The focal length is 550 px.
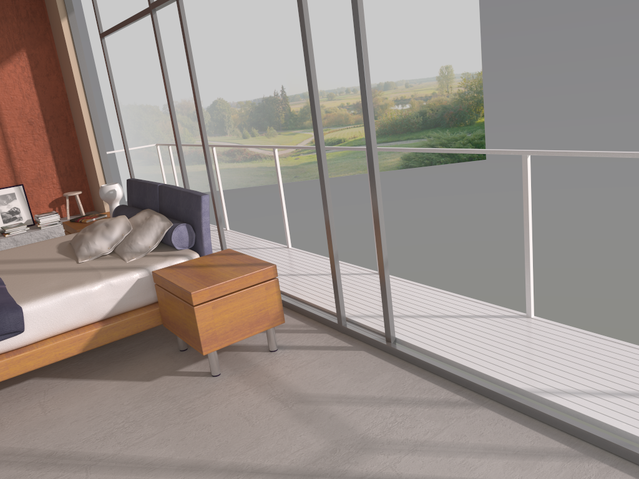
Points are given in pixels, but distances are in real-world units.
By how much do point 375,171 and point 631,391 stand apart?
1615 millimetres

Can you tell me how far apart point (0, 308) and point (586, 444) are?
3.11 meters

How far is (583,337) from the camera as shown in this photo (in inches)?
119

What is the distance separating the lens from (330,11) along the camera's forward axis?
879 inches

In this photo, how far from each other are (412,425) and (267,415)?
74 cm

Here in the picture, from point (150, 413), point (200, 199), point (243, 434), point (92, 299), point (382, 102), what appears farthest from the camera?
point (382, 102)

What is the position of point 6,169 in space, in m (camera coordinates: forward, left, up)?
(7.15, 4.04, 0.91)

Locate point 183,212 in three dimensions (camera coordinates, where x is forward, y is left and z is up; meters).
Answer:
(4.14, 1.02, 0.20)

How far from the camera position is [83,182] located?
7.72 m

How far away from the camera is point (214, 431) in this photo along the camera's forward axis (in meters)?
2.74

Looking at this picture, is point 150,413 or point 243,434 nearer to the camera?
point 243,434

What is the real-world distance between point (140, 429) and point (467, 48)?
22.5m

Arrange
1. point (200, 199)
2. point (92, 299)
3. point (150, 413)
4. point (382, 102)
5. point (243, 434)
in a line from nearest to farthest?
1. point (243, 434)
2. point (150, 413)
3. point (92, 299)
4. point (200, 199)
5. point (382, 102)

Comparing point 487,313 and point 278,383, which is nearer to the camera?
point 278,383

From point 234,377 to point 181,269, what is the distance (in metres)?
0.78

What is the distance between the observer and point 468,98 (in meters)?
23.0

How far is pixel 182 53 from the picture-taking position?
75.7 ft

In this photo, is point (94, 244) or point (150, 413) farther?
point (94, 244)

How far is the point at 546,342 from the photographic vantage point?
3.02m

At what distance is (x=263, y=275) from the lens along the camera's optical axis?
131 inches

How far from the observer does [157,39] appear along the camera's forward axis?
4810mm

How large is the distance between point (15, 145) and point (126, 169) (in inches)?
713

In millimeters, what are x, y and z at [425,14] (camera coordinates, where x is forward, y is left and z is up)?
(22160, -4260, 9008)
